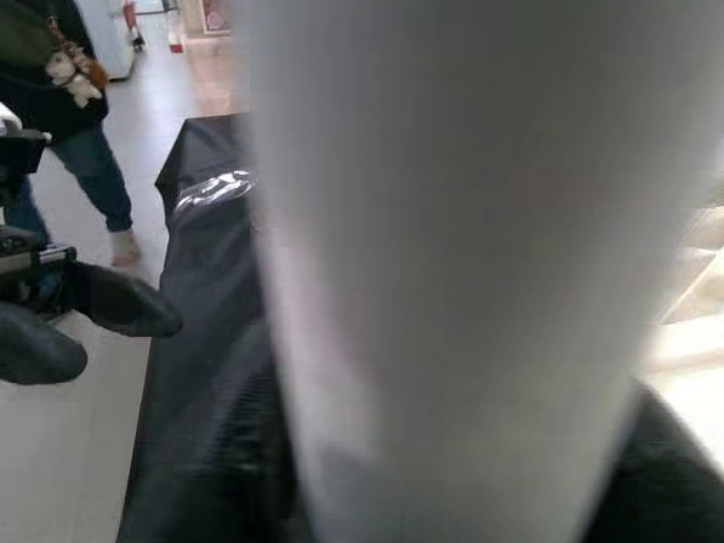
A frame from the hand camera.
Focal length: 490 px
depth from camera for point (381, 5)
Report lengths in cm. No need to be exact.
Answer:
4
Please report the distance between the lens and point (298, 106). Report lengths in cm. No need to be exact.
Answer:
5
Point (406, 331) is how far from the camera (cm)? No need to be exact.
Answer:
5
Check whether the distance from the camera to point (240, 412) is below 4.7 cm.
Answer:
No
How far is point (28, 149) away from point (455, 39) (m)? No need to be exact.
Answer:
0.27
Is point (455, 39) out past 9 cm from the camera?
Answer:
No
